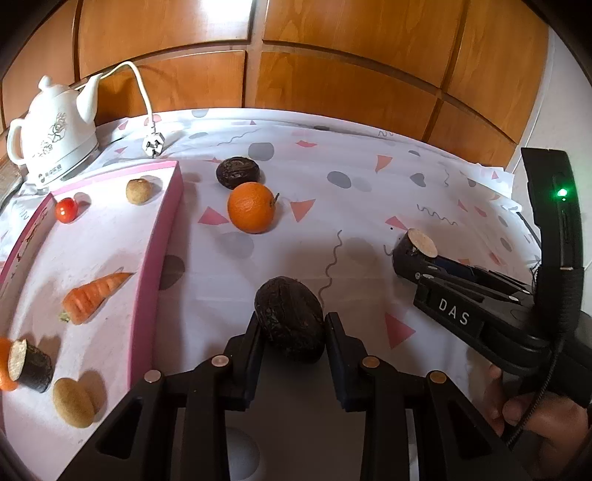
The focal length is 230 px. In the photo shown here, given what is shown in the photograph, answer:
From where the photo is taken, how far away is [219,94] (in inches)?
12.29

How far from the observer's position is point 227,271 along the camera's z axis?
0.148 m

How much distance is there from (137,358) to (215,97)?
16.32 inches

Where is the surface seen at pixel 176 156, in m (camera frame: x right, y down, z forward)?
(-0.142, -0.123, 0.229)

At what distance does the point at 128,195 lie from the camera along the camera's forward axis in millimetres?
160

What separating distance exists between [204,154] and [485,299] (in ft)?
0.967

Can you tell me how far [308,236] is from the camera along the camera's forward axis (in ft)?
0.616

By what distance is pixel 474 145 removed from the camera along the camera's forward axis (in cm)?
39.8

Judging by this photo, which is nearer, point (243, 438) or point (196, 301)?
point (243, 438)

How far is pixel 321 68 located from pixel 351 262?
0.355 metres

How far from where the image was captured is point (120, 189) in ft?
0.574

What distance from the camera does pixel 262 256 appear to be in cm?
16.3

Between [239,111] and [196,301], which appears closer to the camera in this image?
[196,301]

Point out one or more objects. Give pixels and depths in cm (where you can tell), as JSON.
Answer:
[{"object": "dark wrinkled fruit", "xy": [288, 318], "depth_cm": 9.9}, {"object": "small tomato", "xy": [66, 209]}, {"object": "carrot", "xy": [92, 295]}, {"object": "white kettle", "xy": [56, 137]}, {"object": "pink-rimmed tray", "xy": [155, 266], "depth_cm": 12.3}]

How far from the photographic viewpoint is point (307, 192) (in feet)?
0.757

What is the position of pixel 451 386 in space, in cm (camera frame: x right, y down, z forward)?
(5.5, 4.5, 5.6)

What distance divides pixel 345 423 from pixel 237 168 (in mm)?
222

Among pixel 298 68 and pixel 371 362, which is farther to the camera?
pixel 298 68
